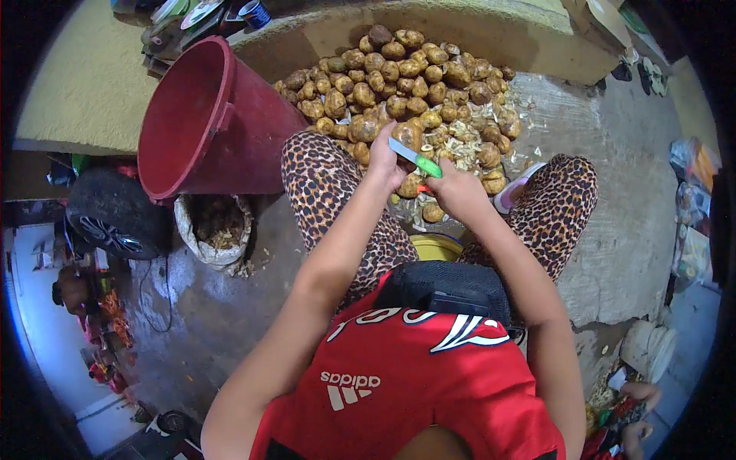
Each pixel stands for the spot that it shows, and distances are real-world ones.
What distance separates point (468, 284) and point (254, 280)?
916 mm

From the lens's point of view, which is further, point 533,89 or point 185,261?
point 185,261

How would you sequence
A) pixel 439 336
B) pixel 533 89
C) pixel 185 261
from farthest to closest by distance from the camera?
1. pixel 185 261
2. pixel 533 89
3. pixel 439 336

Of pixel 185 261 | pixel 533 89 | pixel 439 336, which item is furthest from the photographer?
pixel 185 261

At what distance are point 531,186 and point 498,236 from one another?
168 mm

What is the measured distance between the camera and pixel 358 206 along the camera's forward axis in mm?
346

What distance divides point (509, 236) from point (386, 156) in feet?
0.739

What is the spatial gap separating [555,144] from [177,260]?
190.5cm

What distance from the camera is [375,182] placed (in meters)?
0.346

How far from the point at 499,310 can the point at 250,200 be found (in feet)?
3.089

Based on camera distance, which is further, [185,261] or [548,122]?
[185,261]

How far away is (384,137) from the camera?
344 millimetres

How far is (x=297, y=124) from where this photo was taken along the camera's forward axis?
0.713 meters

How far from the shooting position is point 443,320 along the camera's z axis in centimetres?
24.3

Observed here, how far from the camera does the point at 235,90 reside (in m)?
0.384

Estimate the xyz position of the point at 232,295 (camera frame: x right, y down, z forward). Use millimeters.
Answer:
(-629, 314, 951)

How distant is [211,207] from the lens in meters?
0.852

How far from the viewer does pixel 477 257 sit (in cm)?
40.1

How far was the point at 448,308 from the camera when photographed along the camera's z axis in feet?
0.846

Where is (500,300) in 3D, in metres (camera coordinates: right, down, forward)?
(0.196, 0.105, 0.294)

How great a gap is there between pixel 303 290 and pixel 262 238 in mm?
701

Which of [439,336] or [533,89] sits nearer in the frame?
[439,336]

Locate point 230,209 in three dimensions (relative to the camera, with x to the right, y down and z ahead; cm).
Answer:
(-53.9, -7.4, 82.8)
